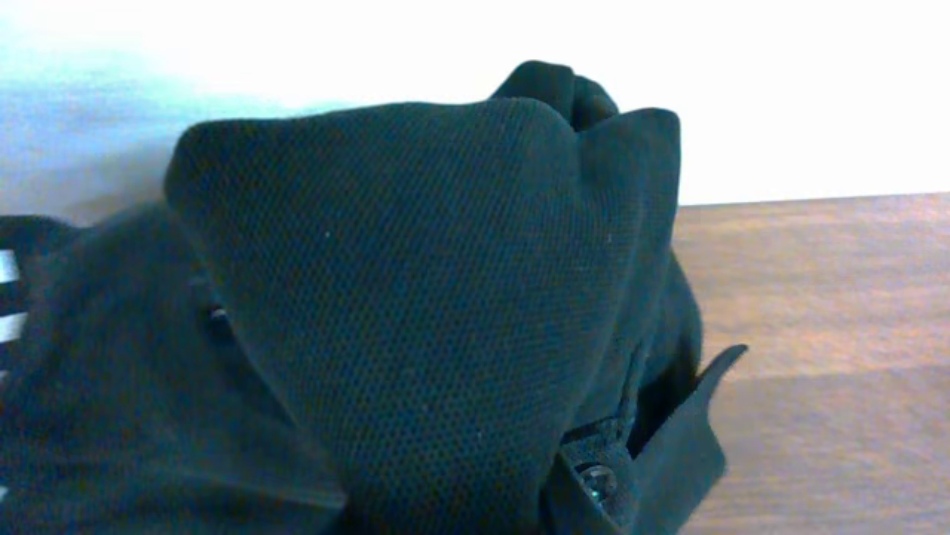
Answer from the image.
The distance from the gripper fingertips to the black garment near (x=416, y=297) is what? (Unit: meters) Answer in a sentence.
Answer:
The distance separating the black garment near (x=416, y=297) from the fingertips is 0.040 m.
